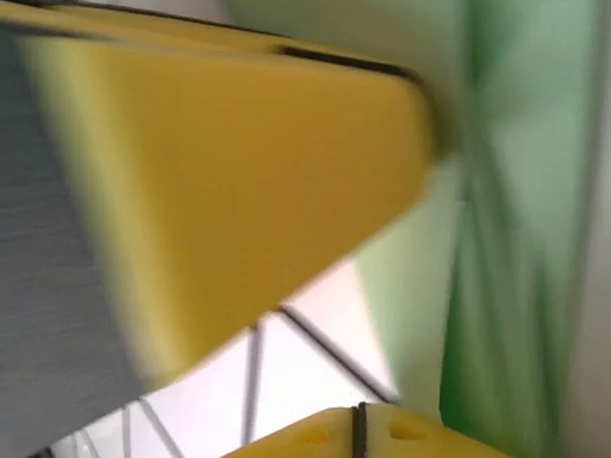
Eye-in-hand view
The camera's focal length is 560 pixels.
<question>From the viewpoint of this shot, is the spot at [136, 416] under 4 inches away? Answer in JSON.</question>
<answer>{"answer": false}</answer>
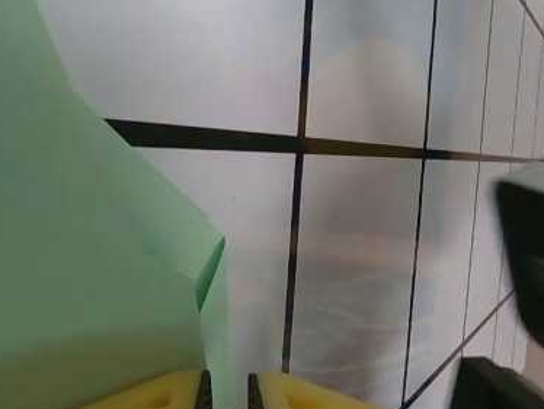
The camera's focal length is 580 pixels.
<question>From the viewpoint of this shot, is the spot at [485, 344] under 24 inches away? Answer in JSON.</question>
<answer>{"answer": true}</answer>
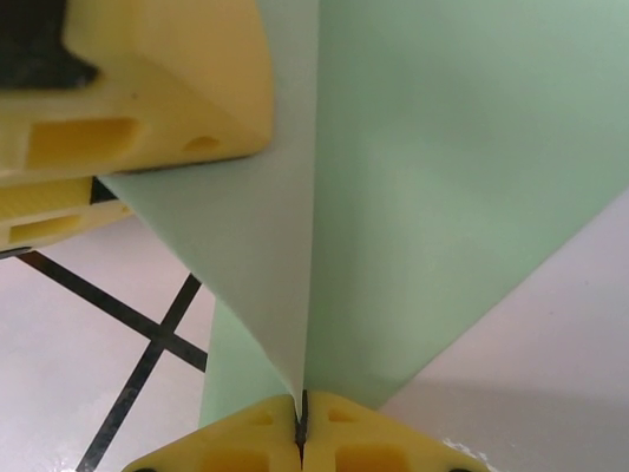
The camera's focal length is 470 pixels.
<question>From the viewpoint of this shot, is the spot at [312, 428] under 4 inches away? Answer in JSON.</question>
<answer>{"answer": true}</answer>
